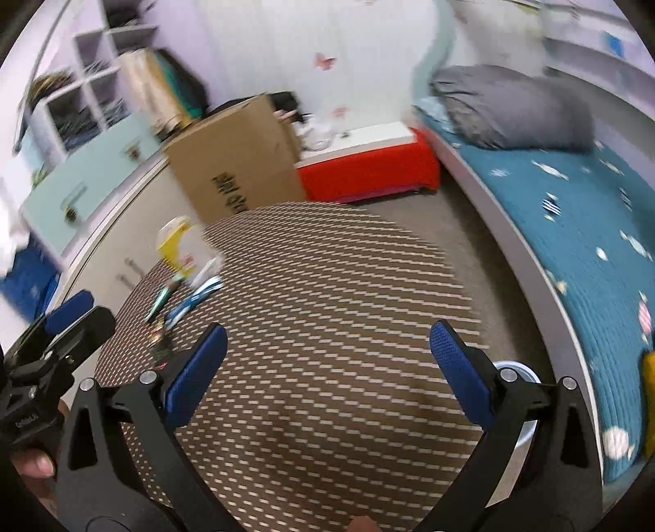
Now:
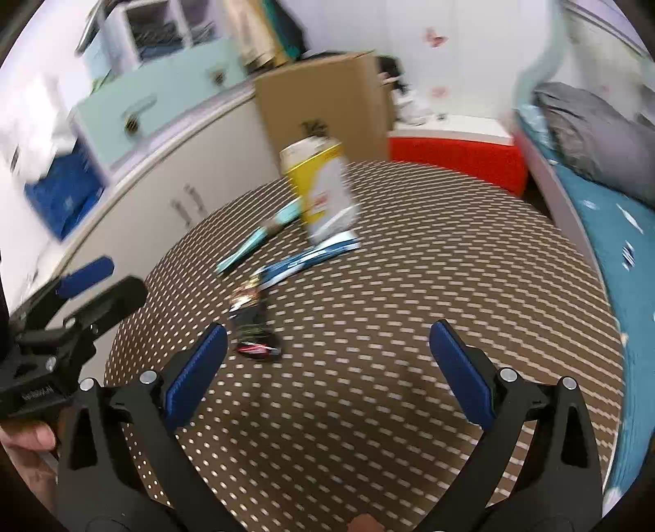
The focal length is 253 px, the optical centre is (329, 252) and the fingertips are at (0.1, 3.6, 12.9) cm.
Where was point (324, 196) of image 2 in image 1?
[190, 256]
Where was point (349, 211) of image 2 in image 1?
[215, 261]
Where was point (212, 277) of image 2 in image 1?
[143, 328]
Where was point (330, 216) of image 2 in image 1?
[201, 267]
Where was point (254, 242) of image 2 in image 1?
[163, 297]
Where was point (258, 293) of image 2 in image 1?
[165, 332]
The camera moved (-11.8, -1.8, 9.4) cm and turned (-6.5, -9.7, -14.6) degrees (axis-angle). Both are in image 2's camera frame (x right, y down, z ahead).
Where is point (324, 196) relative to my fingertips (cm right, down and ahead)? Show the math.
Same point in image 1: (190, 256)
Lens distortion: too large to triangulate
Depth by eye ≈ 22.4 cm
Right of the camera = (x - centre x) · depth / focal length = (324 - 329) · 22.4 / 253 = -0.4 cm
Down from the camera = (y - centre y) · depth / focal length = (196 - 252) · 22.4 / 253 = -5.0 cm
From the fingertips = (right, down, depth) - fingertips = (-0.4, -5.0, 22.4) - (0.1, 3.6, 12.9) = (-0.5, -8.6, 9.5) cm
If I closed now, would that point be between the fingertips? no
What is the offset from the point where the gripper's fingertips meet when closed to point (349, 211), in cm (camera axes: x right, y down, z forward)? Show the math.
Same point in image 1: (215, 261)
Lens distortion: too large to triangulate
Depth by eye ≈ 25.7 cm
Right of the camera = (x - centre x) · depth / focal length = (349 - 329) · 25.7 / 253 = 2.0 cm
Down from the camera = (y - centre y) · depth / focal length = (211 - 252) · 25.7 / 253 = -4.2 cm
From the fingertips = (right, down, depth) - fingertips = (2.0, -4.2, 25.7) - (0.1, 3.6, 12.9) = (1.9, -7.8, 12.8) cm
If I closed now, would that point be between the fingertips? no
